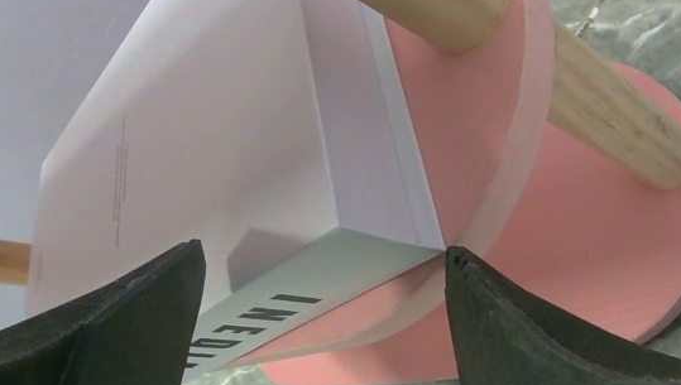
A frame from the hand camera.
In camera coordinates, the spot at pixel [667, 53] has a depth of 31 cm.
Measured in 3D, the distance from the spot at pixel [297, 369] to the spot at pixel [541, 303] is 38 cm.
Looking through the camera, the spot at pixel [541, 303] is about 10 cm away.
